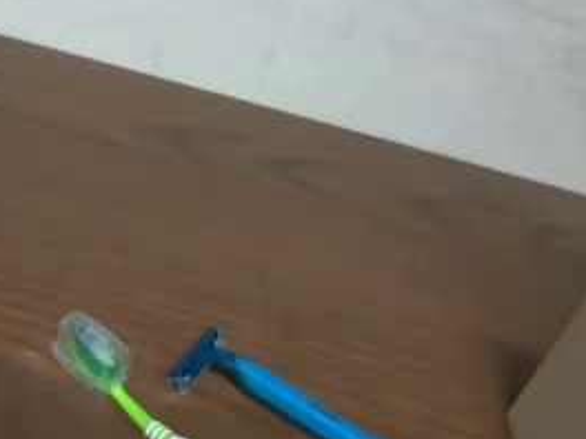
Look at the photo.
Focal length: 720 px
> Work out how far the surface at (83, 417) is from the camera's viewpoint. (Unit: metres) Number only.
0.30
> What's the z-distance of the surface at (83, 309) from the camera (metres)? Number only.
0.35
> what is distance of the surface at (436, 3) to the camera
(Unit: metres) Number only.
0.58
> Estimate the camera's range to the surface at (409, 72). (Unit: metres) Number only.
0.61
> Quick one: depth of the surface at (96, 98) (metres)? Number only.
0.54
